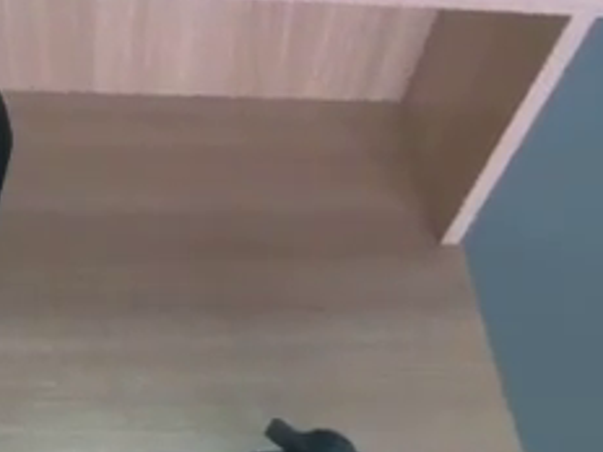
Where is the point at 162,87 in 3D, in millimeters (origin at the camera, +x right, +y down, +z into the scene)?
(-98, -96, 579)

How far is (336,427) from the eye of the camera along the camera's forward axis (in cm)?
49.0

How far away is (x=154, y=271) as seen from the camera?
51.6 centimetres

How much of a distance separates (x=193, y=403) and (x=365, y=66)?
258 mm

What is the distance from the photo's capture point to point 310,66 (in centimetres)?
57.8

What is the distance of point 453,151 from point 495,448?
181 millimetres

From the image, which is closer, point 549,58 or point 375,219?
point 549,58

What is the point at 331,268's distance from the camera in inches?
21.43

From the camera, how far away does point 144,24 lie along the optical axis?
0.53m

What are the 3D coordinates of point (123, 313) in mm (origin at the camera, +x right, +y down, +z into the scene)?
(-106, 51, 497)

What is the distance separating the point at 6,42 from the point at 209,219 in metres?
0.17

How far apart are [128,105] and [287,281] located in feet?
0.55

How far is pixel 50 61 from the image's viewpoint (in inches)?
21.34

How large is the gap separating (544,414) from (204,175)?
3.125 feet

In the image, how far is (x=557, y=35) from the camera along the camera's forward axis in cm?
40.2

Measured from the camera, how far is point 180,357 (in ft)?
1.61

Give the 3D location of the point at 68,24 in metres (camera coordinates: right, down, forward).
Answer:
(-0.147, -0.126, 0.516)

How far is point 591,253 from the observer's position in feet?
5.01

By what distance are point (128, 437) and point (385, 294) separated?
18.2 cm
